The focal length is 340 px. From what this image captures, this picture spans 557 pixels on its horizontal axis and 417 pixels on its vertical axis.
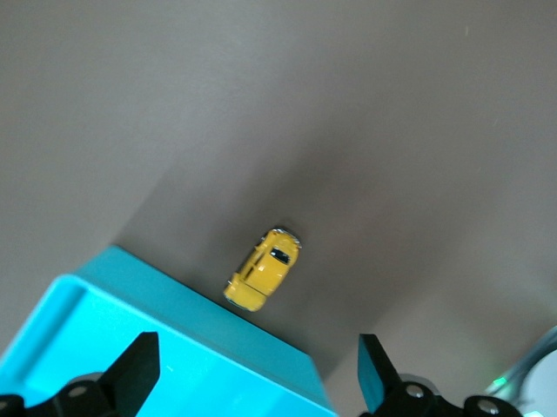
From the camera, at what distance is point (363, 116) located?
0.37 meters

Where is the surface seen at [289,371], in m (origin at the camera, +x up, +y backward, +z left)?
(-0.181, -0.382, -0.009)

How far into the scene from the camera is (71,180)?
35.4cm

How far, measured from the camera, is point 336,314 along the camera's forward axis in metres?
0.44

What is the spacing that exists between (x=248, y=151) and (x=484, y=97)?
0.28 meters

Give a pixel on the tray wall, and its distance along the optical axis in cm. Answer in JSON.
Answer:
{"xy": [201, 314], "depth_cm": 36.8}

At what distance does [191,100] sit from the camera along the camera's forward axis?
0.35m

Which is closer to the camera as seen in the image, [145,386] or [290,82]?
[145,386]

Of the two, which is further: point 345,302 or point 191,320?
point 345,302

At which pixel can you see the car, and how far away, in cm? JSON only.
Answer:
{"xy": [263, 268], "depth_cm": 37.9}

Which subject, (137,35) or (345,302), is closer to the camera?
(137,35)

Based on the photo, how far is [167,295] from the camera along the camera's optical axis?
35.6 centimetres

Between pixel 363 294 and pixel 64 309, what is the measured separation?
1.184ft

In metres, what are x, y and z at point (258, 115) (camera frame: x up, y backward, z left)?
(0.104, -0.360, 0.025)

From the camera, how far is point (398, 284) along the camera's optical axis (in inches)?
17.36

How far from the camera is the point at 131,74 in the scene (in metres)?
0.33

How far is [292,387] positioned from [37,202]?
1.096ft

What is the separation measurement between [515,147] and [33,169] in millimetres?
547

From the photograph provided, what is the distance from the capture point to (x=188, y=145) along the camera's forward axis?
0.36 metres
